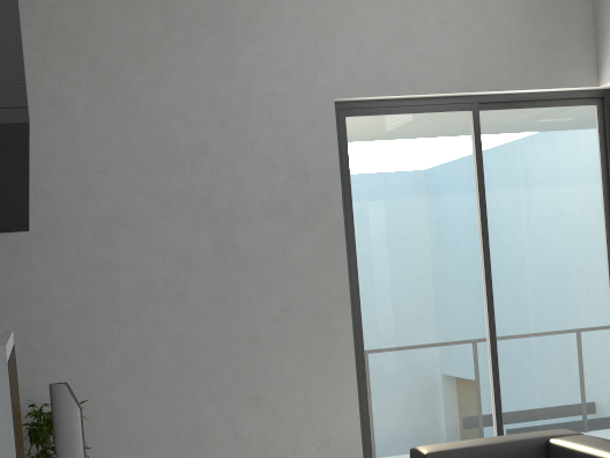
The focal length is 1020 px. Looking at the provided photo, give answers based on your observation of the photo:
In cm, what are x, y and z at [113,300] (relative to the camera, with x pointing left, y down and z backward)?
(115, 43, -610)

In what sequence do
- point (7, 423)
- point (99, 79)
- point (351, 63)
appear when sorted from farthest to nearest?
point (351, 63) > point (99, 79) > point (7, 423)

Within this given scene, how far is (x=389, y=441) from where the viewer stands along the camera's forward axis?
260 inches

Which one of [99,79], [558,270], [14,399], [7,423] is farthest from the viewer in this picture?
[558,270]

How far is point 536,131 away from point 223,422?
2878mm

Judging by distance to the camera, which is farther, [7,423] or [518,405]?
[518,405]

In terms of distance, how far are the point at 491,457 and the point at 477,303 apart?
1724 mm

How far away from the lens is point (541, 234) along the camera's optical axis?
701 cm

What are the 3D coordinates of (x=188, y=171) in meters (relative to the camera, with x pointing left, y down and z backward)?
(0.71, -0.35, -6.27)

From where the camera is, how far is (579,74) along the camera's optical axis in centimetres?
701

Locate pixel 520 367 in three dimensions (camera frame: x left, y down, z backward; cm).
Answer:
(-145, 93, -691)

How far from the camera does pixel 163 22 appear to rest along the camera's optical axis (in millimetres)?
6297

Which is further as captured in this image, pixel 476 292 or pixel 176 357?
pixel 476 292

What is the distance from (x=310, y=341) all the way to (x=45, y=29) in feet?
8.10

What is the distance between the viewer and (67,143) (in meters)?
6.10

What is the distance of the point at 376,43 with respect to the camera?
21.8 ft

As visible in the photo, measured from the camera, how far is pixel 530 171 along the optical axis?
7017 mm

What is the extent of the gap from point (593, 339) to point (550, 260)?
623mm

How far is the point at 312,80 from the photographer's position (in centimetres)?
652

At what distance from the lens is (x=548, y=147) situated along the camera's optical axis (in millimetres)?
7063

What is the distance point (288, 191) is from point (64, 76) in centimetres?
152

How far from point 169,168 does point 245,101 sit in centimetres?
64

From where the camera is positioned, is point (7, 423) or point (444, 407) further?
point (444, 407)
